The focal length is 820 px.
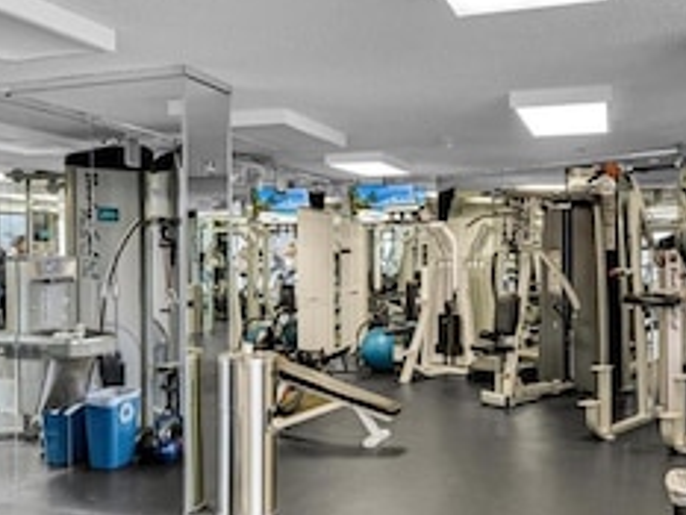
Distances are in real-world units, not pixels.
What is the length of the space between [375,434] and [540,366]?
270 centimetres

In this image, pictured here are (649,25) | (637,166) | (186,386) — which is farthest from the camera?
(637,166)

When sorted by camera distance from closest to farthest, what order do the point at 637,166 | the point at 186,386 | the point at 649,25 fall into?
1. the point at 649,25
2. the point at 186,386
3. the point at 637,166

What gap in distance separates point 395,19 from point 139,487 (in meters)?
3.21

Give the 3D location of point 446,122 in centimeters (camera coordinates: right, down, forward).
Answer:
(80, -104, 625)

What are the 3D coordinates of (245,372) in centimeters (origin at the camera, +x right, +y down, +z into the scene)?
(-50, 60, 437)

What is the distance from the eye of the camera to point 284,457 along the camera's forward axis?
5864mm

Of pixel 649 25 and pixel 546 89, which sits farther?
pixel 546 89

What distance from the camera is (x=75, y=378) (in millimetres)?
5656

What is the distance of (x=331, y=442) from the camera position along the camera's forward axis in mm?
6241

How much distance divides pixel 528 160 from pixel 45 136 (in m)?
4.79

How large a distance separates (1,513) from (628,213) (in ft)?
17.2

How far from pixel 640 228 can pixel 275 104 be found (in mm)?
3397

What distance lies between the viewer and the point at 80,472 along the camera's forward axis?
5.43m

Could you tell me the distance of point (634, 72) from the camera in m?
4.54

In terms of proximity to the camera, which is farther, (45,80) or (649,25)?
(45,80)

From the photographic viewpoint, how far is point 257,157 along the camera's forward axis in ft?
26.1

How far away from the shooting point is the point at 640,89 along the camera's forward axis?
16.5 feet

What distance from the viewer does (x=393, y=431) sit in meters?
6.55

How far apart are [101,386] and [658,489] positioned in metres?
3.89

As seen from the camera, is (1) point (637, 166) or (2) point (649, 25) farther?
(1) point (637, 166)

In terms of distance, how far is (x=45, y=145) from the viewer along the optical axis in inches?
282

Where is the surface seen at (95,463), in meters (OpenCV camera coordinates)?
(-1.61, 1.35, 5.48)
